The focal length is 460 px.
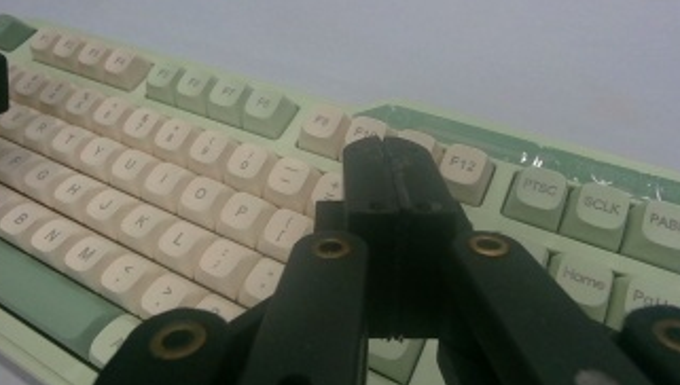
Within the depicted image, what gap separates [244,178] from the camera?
6.84 inches

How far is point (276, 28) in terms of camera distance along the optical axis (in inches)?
11.47

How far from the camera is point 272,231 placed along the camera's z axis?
0.161 meters

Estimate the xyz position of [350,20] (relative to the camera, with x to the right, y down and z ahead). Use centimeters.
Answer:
(0.7, -10.9, 28.9)

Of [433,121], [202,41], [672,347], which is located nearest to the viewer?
[672,347]

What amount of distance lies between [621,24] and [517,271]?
0.256 metres

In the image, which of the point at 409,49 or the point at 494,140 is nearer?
the point at 494,140

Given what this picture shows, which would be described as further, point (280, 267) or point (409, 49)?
point (409, 49)

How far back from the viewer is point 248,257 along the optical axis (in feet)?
0.515

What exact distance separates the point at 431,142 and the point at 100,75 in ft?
0.546

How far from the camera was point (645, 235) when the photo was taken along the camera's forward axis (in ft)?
0.446

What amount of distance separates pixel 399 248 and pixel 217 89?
0.472ft

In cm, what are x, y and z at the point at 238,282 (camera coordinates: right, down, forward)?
(-3.3, 2.9, 15.2)

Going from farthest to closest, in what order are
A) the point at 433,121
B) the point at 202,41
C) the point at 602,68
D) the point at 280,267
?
the point at 202,41, the point at 602,68, the point at 433,121, the point at 280,267

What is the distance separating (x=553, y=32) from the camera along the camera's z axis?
10.16 inches

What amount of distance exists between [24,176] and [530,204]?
198mm

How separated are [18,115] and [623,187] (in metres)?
0.258

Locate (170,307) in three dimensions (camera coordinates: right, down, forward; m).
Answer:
(-0.054, 0.037, 0.150)

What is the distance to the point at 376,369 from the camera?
0.133 m

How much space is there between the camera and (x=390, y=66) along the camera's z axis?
10.12 inches

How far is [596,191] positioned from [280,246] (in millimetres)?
104

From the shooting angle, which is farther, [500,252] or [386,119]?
[386,119]

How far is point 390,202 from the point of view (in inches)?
3.34
